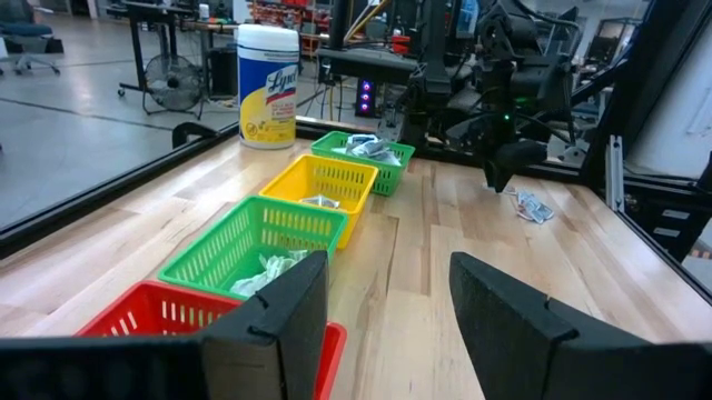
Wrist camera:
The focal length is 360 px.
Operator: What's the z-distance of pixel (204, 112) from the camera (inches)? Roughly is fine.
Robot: Looks like 125 in.
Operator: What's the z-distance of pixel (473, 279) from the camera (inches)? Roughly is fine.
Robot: Looks like 4 in.
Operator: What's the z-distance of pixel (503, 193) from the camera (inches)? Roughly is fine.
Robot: Looks like 26 in.
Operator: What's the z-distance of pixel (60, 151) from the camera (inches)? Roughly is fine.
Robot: Looks like 87 in.
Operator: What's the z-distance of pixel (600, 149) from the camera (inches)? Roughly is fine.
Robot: Looks like 28 in.
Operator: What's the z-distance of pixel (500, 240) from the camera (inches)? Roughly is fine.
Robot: Looks like 20 in.
